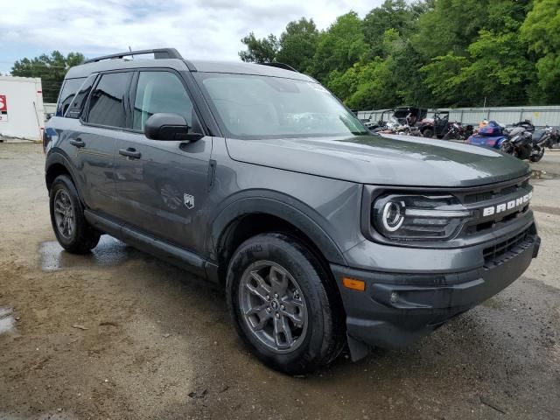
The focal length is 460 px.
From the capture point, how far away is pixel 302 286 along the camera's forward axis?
246 centimetres

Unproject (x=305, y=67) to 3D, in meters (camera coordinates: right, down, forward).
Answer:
(4.31, -23.76, 76.44)

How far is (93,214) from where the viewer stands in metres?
4.29

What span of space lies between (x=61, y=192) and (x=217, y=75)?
248 centimetres

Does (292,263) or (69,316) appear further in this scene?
(69,316)

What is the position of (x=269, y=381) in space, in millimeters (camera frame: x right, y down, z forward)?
(-64, 1009, 2686)

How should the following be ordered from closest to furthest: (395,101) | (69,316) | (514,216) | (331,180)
(331,180) → (514,216) → (69,316) → (395,101)

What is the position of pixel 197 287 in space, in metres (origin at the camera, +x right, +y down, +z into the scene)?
(-0.74, 0.69, 4.09)

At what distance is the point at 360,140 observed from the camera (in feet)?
10.7

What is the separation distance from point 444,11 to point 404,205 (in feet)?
153

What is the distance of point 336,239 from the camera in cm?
229

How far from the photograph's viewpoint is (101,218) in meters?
4.16

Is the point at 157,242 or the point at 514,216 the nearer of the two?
the point at 514,216

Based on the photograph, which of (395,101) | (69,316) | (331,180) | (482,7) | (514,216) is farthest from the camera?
(395,101)

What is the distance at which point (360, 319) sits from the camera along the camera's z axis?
2273 millimetres

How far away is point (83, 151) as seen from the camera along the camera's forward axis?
4.21 metres

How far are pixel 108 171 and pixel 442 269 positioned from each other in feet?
9.47

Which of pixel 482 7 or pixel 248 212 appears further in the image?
pixel 482 7

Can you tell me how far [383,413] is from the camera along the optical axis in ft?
7.96

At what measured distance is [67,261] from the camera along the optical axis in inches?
186

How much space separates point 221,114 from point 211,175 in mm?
472

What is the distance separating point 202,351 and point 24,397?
1.03 metres

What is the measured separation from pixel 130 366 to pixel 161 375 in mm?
236
